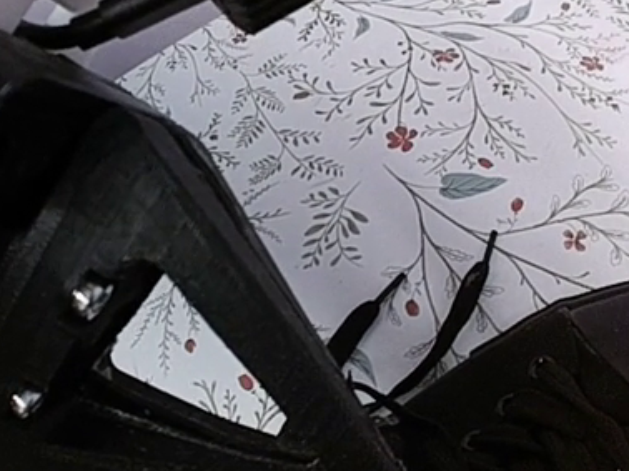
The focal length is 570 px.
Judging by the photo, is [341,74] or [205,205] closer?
[205,205]

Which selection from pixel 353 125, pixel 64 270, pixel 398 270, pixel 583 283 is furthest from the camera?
pixel 353 125

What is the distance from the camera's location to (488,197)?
0.858 feet

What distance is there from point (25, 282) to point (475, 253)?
0.207m

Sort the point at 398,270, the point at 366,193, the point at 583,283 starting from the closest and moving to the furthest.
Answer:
the point at 583,283 < the point at 398,270 < the point at 366,193

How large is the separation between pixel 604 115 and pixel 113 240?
276 mm

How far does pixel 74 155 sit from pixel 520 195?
22.8 centimetres

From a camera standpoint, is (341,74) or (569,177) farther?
(341,74)

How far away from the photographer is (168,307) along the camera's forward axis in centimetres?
27.4

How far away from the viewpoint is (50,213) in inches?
2.78

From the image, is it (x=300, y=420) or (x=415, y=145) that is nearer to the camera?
(x=300, y=420)

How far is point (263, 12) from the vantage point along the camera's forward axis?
0.095 m

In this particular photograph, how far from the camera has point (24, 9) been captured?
0.255 ft

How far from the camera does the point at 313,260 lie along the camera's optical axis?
0.879ft

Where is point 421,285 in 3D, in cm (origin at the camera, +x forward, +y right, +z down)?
(24.4, 4.7, 2.1)

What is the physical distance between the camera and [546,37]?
0.320 m

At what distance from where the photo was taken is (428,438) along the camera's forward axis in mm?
165

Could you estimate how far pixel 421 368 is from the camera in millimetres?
219

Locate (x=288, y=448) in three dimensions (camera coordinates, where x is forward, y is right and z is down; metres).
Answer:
(0.097, -0.004, 0.038)

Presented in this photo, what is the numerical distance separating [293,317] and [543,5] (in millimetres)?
340

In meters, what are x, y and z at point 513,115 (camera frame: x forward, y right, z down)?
(0.288, 0.107, -0.063)

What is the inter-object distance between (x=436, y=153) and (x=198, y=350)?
153 millimetres

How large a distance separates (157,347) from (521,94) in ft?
0.770
